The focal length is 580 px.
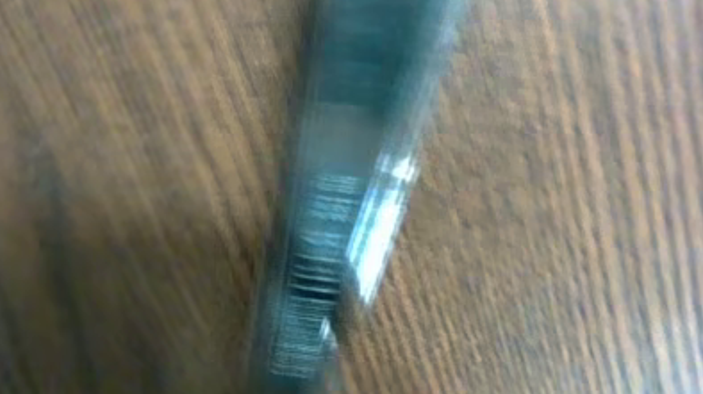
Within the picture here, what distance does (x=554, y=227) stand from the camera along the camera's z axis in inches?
3.38

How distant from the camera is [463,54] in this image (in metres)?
0.08

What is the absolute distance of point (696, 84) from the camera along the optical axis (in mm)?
81

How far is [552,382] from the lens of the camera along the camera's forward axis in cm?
9.3

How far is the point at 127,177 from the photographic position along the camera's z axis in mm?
81

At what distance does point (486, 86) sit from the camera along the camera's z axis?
0.08 metres

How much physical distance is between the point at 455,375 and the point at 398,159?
37 millimetres

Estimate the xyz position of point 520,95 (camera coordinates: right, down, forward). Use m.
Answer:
(0.023, -0.014, 0.080)

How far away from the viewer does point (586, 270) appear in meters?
0.09

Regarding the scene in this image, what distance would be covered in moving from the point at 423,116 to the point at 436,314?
30mm

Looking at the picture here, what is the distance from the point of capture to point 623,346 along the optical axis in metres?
0.09

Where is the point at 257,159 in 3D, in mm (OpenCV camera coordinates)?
(-13, -5, 81)

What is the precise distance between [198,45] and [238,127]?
1.2cm

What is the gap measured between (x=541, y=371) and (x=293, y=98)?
0.06 metres

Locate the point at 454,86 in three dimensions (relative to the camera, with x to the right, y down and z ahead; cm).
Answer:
(1.4, -1.5, 8.0)

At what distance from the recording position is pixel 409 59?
7.8 centimetres

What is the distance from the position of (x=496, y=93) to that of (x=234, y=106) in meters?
0.04

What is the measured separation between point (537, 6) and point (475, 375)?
2.18 inches
